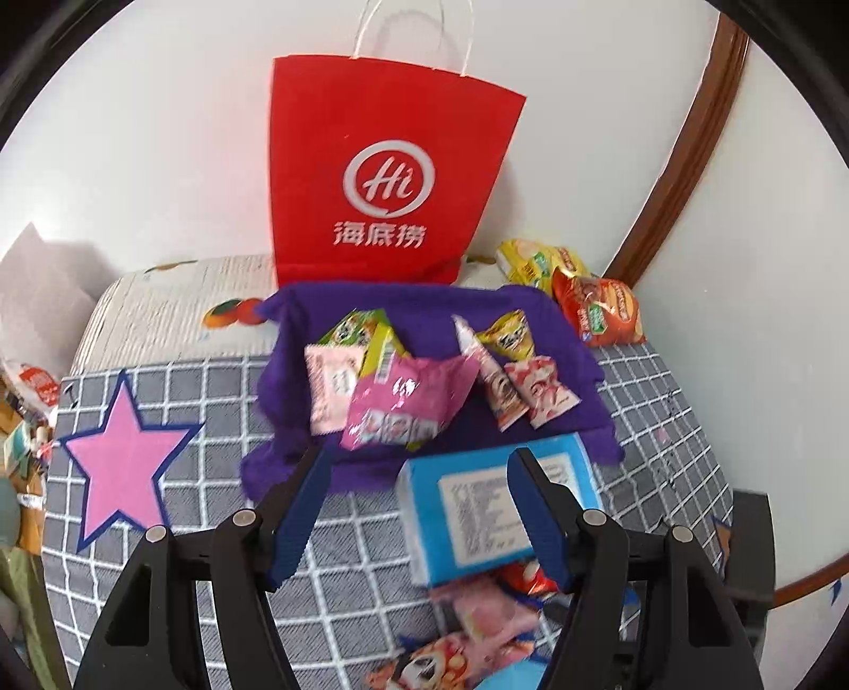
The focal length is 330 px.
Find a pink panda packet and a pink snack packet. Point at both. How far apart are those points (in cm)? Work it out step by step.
Pink panda packet: pixel (411, 398), depth ≈ 25.1 cm
Pink snack packet: pixel (549, 398), depth ≈ 33.1 cm
Offset in the image plane ≈ 14.7 cm
Depth offset = 33.1 − 25.1 = 8.0 cm
Total distance = √(offset in the image plane² + depth offset²) = √(14.7² + 8.0²) = 16.7 cm
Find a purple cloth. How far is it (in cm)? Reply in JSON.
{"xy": [305, 310], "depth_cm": 32.4}
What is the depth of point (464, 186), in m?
0.289
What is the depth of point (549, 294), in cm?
45.0
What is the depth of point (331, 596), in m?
0.191
